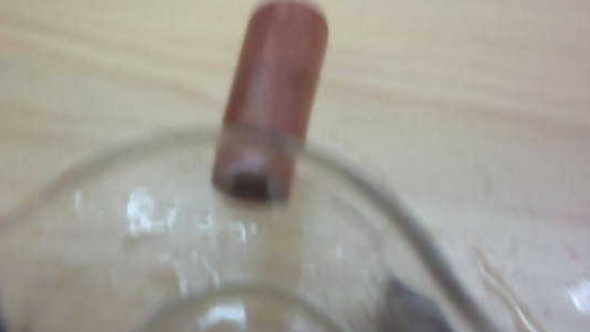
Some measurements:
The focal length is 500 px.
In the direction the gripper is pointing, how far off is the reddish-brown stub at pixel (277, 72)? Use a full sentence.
The gripper's remaining advance to be level with the reddish-brown stub at pixel (277, 72) is 21 mm.
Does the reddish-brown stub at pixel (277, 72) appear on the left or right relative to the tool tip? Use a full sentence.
To bring the tool in line with the reddish-brown stub at pixel (277, 72), nudge it right.
